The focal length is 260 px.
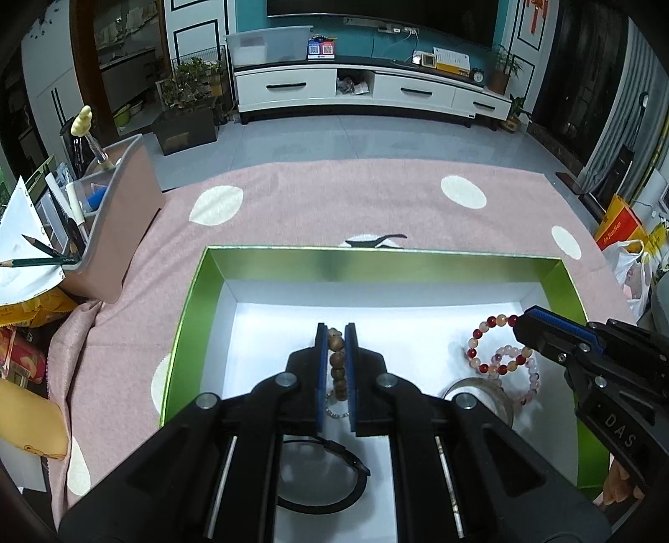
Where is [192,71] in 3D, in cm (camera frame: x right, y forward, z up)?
(-86.9, 105.3, 118.6)

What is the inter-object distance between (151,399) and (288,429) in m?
0.17

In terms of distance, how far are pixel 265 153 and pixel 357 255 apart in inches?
48.49

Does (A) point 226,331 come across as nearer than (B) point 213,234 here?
Yes

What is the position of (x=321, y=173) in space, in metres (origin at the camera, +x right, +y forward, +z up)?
(-0.016, 0.309, 0.114)

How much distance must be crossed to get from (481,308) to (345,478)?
18.1 centimetres

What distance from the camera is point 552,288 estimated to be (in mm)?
161

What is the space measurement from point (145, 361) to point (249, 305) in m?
0.11

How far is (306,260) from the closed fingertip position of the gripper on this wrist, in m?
0.05

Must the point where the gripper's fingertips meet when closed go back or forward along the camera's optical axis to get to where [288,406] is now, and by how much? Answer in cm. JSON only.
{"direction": "back", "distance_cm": 6.0}

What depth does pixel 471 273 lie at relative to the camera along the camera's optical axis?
167 millimetres

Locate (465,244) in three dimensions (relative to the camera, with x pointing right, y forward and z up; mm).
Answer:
(144, 256, 22)

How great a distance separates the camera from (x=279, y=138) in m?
1.29

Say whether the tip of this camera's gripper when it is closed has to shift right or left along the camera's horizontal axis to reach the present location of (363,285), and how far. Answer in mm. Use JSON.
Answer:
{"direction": "right", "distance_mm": 20}

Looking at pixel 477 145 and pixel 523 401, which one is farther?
pixel 477 145

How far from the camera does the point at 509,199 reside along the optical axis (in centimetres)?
31.7

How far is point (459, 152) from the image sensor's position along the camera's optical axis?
133.5 centimetres

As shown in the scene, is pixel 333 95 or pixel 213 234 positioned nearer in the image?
pixel 213 234

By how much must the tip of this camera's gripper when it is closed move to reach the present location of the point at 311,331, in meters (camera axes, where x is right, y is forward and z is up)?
(-0.017, 0.061, -0.016)

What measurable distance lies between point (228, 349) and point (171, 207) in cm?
21.1

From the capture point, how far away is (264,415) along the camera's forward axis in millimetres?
62

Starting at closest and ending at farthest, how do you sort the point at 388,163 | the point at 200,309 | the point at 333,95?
the point at 200,309, the point at 388,163, the point at 333,95

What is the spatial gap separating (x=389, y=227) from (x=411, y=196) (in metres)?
0.07

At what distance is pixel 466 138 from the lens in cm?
147.9

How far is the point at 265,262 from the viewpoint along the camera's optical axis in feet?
0.50

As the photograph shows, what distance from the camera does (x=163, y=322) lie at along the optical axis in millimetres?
187

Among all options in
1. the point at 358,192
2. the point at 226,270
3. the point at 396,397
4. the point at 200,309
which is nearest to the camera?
the point at 396,397
